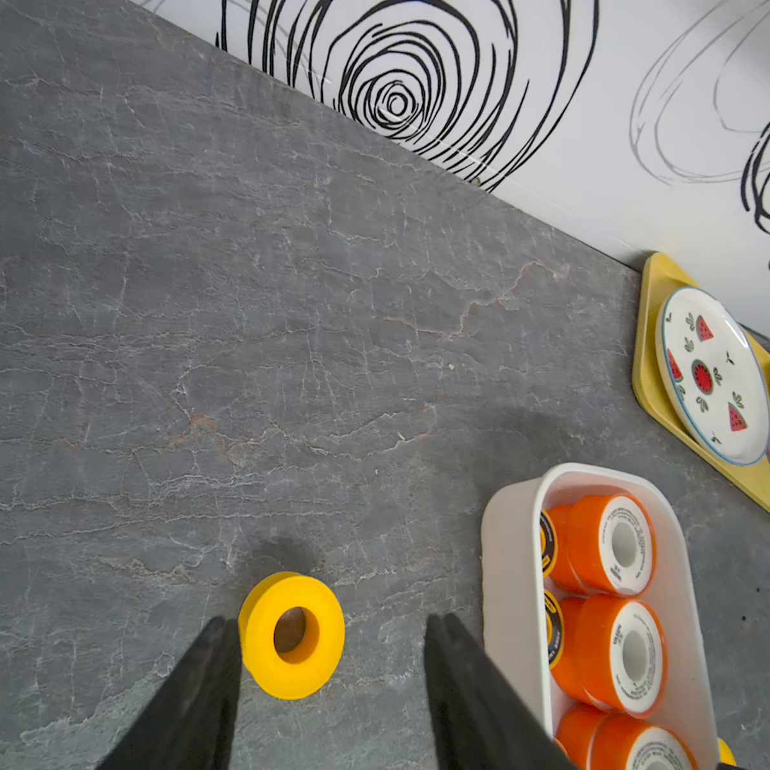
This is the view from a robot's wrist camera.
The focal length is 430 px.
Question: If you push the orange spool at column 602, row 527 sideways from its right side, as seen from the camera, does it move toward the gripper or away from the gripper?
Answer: toward the gripper

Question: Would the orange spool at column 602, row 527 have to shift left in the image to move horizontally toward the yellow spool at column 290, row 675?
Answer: yes

